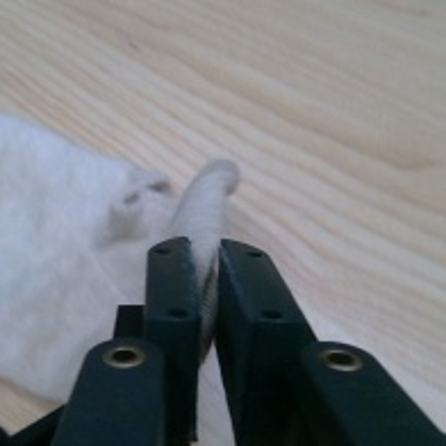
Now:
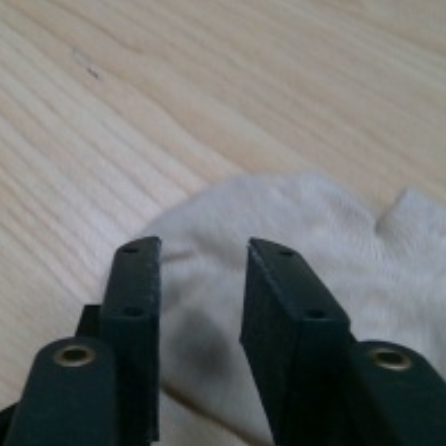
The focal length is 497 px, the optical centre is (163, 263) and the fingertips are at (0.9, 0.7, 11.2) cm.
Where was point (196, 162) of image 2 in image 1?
[214, 98]
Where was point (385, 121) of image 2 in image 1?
[363, 64]
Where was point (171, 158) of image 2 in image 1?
[195, 96]
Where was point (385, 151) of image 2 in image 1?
[364, 84]
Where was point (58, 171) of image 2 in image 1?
[112, 109]
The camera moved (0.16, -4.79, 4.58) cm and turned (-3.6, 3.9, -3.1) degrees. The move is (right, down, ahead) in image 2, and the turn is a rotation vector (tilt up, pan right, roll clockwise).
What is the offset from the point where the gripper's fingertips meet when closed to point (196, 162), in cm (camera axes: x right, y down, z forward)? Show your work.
Same point in image 1: (214, 98)
Lens distortion: small
Without the rotation = (214, 98) rotated by (3.6, -3.9, 3.1) degrees = (191, 66)
Shift in y = 66 − 162 = -96 px
Pixels from centre = 66 − 263 = -197 px
Depth = (focal length × move down − pixels from centre × move ahead) / shift = (497 × (-4.79) − (-197) × 4.58) / (-96) = (-2380.63 − (-902.26)) / (-96) = -1478.37 / (-96) = 15.4 cm
Right of the camera = (x − centre x) × depth / focal length = (196 − 163) × 15.4 / 497 = 1.0 cm
Down from the camera = (y − centre y) × depth / focal length = (162 − 263) × 15.4 / 497 = -3.1 cm
From the fingertips = (right, down, depth) − fingertips = (1.0, -3.1, 15.4) − (0.9, 0.7, 11.2) = (0.1, -3.8, 4.2) cm
Between the fingers? no
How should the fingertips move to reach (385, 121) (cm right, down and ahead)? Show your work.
Same point in image 1: (363, 64)
Lens distortion: small
Without the rotation = (363, 64) rotated by (3.6, -3.9, 3.1) degrees = (341, 43)
Shift in y = 43 − 121 = -78 px
Pixels from centre = 43 − 263 = -220 px
Depth = (focal length × move down − pixels from centre × move ahead) / shift = (497 × (-4.79) − (-220) × 4.58) / (-78) = (-2380.63 − (-1007.6)) / (-78) = -1373.03 / (-78) = 17.6 cm
Right of the camera ≈ 8.0 cm
Down from the camera ≈ -5.1 cm
From the fingertips = (right, down, depth) − fingertips = (8.0, -5.1, 17.6) − (0.9, 0.7, 11.2) = (7.1, -5.8, 6.4) cm
Between the fingers? no
